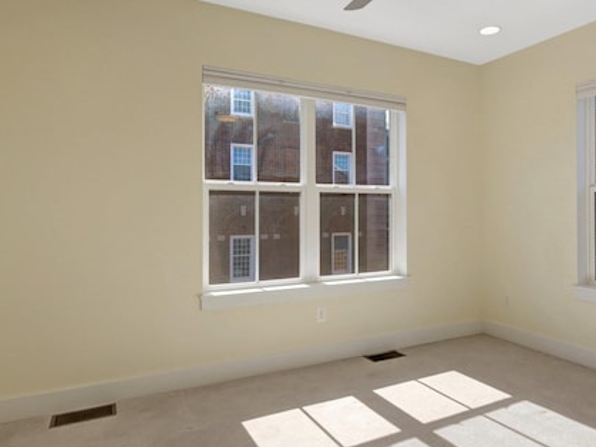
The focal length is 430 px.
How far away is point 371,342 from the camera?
12.4 ft

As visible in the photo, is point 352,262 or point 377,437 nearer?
point 377,437

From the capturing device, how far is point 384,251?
4048 millimetres

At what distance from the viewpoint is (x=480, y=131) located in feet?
14.1

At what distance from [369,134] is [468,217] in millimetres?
1368

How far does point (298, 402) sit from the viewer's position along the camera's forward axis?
289 centimetres

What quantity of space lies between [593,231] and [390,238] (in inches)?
67.8

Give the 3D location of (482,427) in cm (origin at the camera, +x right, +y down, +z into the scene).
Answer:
(107, 117, 243)

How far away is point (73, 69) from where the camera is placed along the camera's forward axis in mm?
2870

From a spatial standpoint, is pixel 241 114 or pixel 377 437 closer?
pixel 377 437

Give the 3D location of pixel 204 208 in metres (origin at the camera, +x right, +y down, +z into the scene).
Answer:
(-0.69, -0.12, 3.32)

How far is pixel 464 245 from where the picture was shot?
13.9ft

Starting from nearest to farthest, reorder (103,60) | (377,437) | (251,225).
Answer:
(377,437) < (103,60) < (251,225)

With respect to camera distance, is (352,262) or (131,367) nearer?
(131,367)

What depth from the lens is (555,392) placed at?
2852 mm

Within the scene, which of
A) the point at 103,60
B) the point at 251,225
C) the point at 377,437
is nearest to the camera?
the point at 377,437

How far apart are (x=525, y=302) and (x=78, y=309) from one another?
11.9 feet

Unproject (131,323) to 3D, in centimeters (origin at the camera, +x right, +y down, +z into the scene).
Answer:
(-110, 67, 305)

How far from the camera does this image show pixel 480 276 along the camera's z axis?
4340 mm

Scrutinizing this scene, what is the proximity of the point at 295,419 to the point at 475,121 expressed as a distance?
10.9 feet

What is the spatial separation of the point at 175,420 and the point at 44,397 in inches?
33.1

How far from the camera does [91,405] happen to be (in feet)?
9.65

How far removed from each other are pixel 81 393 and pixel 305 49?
2928mm
